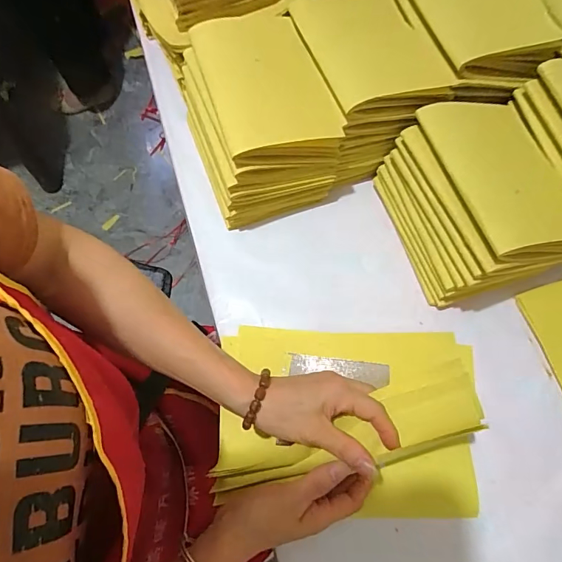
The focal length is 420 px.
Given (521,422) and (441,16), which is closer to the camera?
(521,422)

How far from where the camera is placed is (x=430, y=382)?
34.3 centimetres

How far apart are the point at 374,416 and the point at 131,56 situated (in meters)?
1.949

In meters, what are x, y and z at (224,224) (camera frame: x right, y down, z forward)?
(-0.064, -0.062, 0.476)

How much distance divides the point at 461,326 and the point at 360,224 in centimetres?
15.1

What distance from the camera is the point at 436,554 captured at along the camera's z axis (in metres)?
0.355

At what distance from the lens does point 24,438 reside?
167 mm

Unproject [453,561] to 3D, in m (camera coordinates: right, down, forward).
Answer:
(0.149, 0.244, 0.353)

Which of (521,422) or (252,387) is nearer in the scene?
(252,387)

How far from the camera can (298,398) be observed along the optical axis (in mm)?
322

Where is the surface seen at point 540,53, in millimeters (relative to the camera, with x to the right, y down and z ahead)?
(243, -212, 430)

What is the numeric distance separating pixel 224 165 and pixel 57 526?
0.327 m

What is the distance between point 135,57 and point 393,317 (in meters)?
1.827

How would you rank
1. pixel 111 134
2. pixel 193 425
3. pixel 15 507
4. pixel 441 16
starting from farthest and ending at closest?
pixel 111 134 > pixel 441 16 > pixel 193 425 > pixel 15 507

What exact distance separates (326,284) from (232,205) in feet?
0.421

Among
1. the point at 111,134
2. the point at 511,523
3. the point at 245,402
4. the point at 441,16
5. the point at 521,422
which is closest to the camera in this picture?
the point at 245,402

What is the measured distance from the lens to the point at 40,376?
18.0 centimetres

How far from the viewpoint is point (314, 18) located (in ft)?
1.553

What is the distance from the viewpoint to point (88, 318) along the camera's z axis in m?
0.313

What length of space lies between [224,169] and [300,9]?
20.3 centimetres

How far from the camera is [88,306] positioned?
12.17 inches

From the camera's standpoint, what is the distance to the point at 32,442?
169mm

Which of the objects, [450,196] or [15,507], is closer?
[15,507]
